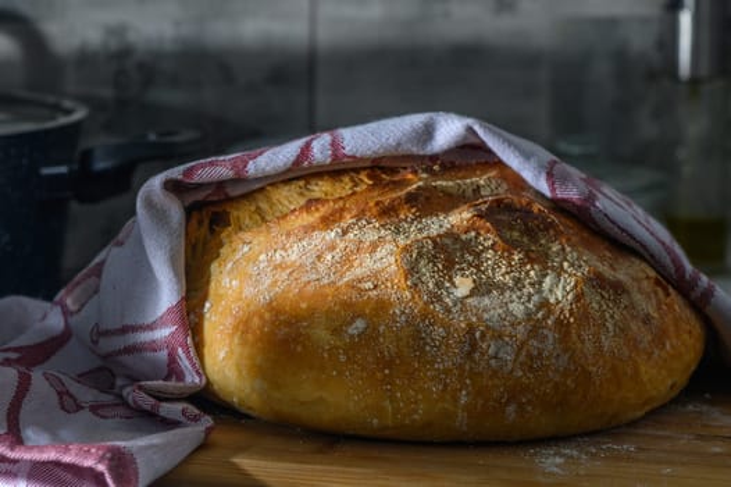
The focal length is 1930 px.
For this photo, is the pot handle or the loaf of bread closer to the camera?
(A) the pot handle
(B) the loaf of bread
(B) the loaf of bread
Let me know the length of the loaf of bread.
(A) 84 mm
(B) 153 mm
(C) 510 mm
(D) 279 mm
(D) 279 mm
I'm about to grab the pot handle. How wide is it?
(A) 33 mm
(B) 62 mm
(A) 33 mm
